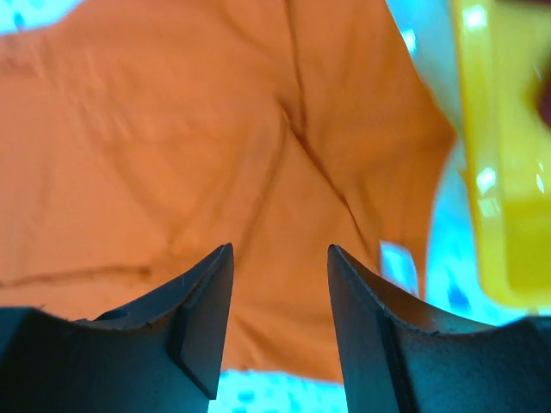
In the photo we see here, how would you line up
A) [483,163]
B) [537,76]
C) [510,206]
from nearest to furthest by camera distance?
1. [483,163]
2. [537,76]
3. [510,206]

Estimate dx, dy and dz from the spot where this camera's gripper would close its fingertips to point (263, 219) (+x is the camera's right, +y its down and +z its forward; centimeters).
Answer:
(-1.2, -1.2, 9.1)

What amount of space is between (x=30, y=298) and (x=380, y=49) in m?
0.39

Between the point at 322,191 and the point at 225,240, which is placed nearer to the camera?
the point at 322,191

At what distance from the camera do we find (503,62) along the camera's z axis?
0.569 ft

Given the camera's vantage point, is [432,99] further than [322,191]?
No

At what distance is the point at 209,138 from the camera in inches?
8.93

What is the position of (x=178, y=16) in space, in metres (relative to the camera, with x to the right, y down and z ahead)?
(-0.060, -0.114, 0.195)

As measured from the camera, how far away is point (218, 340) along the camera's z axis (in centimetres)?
11.3

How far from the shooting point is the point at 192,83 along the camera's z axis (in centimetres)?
21.2

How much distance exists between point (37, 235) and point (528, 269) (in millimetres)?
370

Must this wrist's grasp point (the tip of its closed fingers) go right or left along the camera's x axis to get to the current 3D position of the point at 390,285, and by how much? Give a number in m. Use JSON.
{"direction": "right", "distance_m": 0.032}

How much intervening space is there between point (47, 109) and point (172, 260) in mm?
146

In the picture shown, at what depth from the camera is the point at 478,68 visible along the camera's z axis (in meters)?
0.13

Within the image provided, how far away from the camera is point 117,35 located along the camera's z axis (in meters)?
0.21

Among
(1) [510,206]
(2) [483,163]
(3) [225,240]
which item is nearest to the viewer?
(2) [483,163]

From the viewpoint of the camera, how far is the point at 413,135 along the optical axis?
0.20 meters

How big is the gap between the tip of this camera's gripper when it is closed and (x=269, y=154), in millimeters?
92

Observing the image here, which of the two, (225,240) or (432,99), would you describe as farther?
(225,240)

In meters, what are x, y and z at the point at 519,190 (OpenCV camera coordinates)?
(0.138, -0.012, 0.195)

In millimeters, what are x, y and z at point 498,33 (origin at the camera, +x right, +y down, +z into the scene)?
(110, -91, 169)

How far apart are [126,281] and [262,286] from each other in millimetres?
127

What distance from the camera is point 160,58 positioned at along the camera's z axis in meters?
0.21

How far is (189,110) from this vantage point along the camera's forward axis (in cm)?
22.0

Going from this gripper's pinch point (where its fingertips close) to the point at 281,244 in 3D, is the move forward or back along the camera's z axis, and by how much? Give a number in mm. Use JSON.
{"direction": "forward", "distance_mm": 96}

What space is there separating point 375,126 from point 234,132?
0.292 ft

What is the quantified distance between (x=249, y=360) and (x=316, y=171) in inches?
7.25
